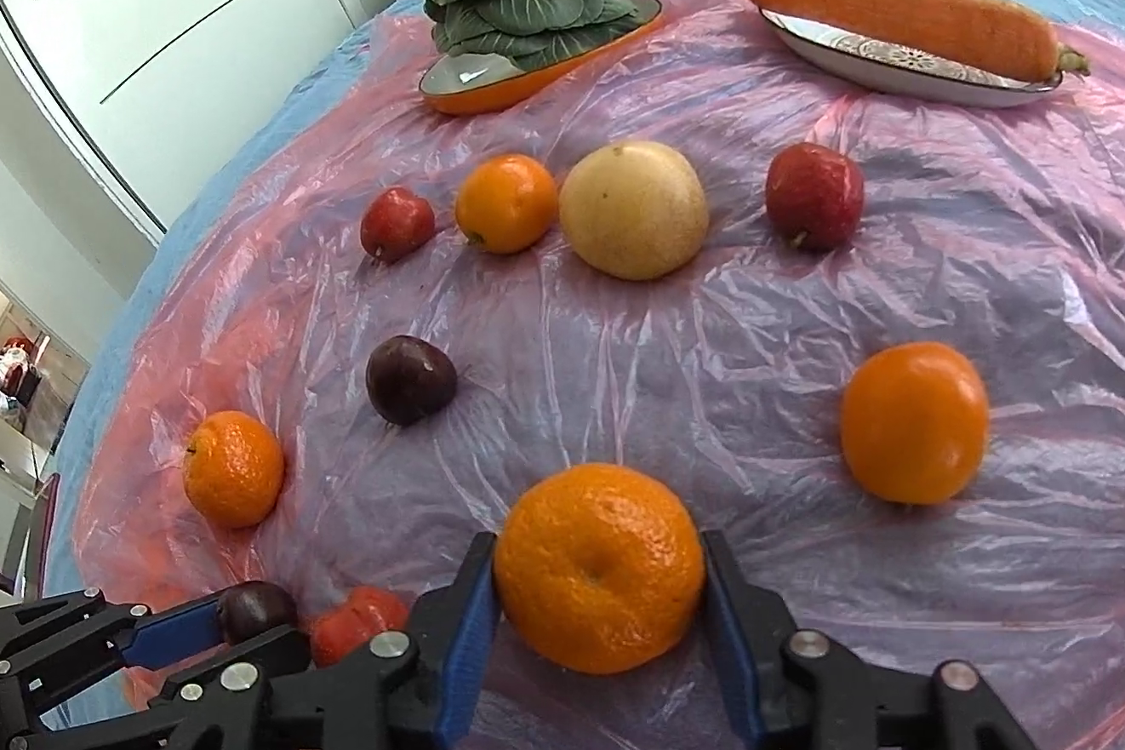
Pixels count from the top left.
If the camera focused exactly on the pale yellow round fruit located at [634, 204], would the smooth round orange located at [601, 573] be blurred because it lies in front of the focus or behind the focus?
in front of the focus
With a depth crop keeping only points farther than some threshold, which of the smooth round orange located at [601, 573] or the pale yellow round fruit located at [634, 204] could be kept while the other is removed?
the pale yellow round fruit
